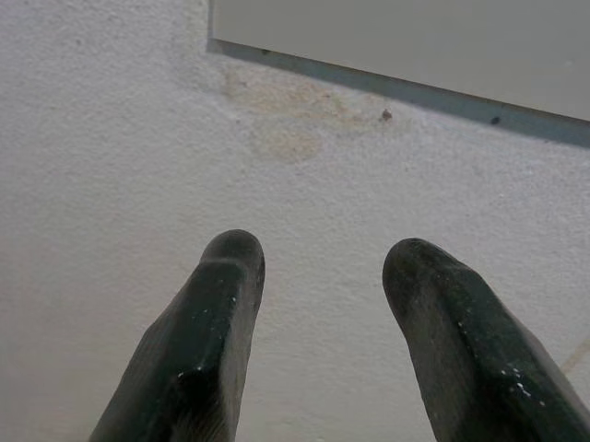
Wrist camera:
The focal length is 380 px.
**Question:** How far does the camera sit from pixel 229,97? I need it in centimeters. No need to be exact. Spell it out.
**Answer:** Nineteen centimetres

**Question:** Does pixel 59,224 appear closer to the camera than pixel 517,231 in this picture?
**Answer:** No

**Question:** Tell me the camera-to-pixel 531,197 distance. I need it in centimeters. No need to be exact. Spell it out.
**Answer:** Twenty centimetres

